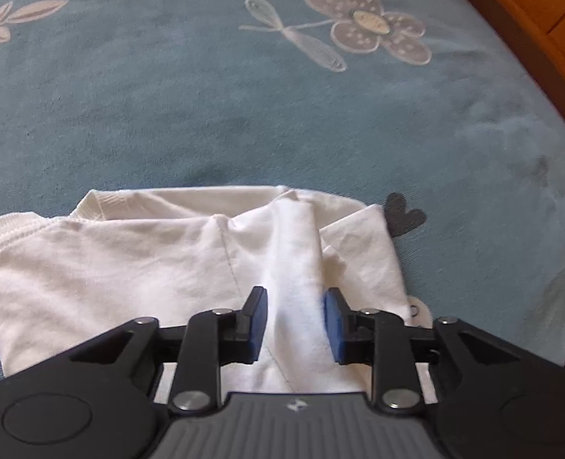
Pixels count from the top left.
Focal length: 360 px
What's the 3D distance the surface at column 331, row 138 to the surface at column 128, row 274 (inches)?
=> 7.2 in
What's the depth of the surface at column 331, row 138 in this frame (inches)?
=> 10.8 in
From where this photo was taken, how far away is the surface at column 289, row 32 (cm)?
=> 31.1 cm
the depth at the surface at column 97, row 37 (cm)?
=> 24.9 cm
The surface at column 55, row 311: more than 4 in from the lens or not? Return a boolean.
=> true
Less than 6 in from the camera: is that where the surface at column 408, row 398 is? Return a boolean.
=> true
